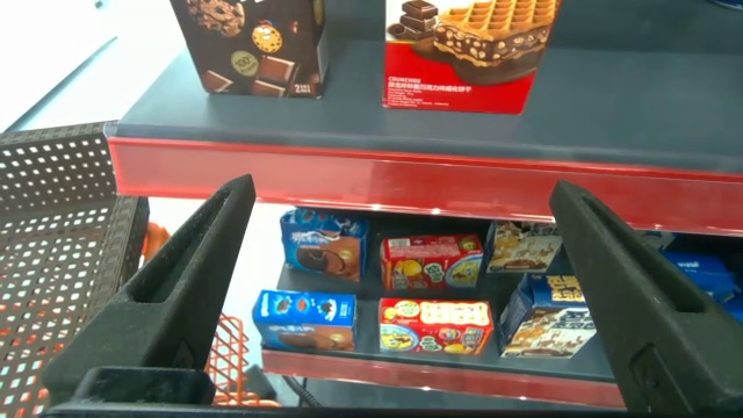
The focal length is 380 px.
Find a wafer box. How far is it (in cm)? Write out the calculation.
Location: (466, 45)
Edge pixels: (386, 52), (541, 57)
Size in pixels = sqrt((541 - 386)^2 + (57 - 52)^2) = 155 px
Actual size: about 9.1 cm
Distance = focal length * actual size / size in pixels = 380 * 9.1 / 155 = 22.3 cm
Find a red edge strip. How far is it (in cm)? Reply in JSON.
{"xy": [430, 377], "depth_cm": 54.4}
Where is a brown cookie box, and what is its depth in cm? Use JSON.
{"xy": [259, 56], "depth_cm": 24.9}
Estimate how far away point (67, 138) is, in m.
0.393
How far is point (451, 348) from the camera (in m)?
0.534
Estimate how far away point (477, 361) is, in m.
0.531
